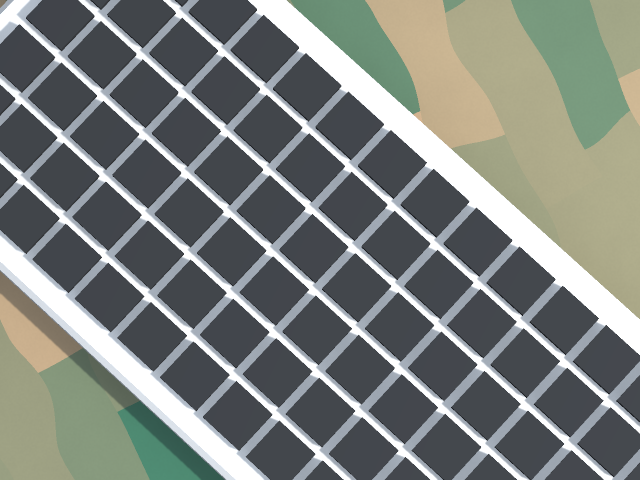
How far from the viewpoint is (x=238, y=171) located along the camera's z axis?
3.170 ft

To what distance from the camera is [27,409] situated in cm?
97.1

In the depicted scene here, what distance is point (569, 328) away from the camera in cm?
95.9

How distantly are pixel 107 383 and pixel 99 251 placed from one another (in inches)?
1.74

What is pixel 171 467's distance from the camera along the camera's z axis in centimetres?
96.9

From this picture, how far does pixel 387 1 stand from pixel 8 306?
163 millimetres

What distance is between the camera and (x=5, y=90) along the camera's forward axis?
0.970m

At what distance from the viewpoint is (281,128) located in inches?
38.13

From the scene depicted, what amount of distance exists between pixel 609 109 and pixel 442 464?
0.440 ft

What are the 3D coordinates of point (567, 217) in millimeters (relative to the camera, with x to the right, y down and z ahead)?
(82, -7, 982)

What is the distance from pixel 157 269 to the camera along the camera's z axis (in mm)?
961

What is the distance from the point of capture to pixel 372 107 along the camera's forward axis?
3.191 ft

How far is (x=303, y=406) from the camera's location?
0.955 m

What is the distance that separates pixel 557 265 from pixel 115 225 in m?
0.145

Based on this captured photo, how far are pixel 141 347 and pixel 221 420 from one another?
0.035 m

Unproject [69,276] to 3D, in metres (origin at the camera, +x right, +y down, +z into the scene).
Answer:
(-0.082, 0.012, 0.961)

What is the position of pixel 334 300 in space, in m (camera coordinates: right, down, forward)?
(0.005, 0.020, 0.962)

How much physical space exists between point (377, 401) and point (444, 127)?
0.098 meters
